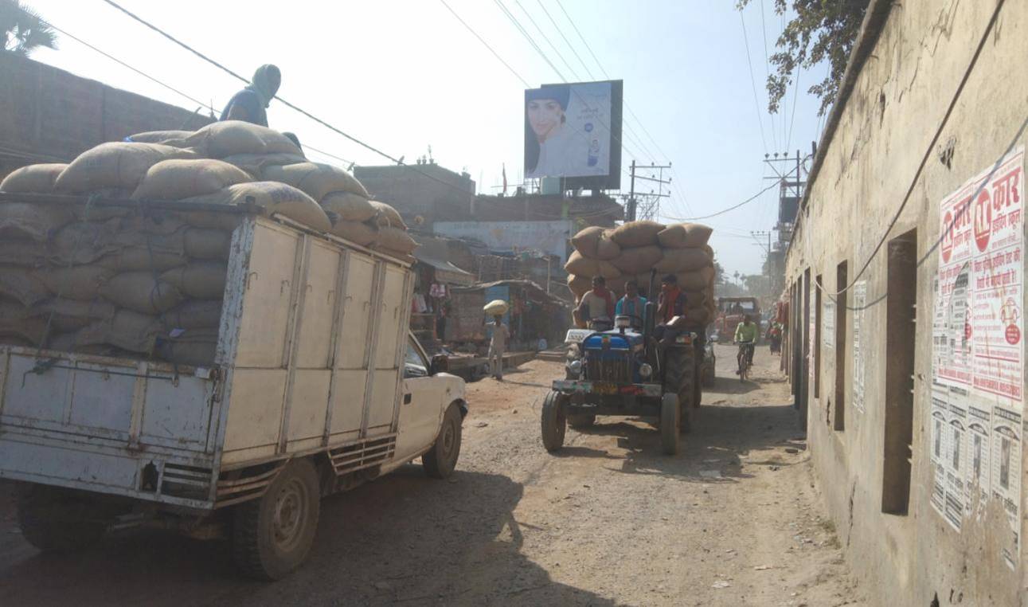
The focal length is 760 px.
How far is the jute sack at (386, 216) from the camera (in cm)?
725.0
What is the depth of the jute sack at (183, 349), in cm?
475.4
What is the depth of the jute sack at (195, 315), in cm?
480.5
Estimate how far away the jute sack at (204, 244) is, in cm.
478.1
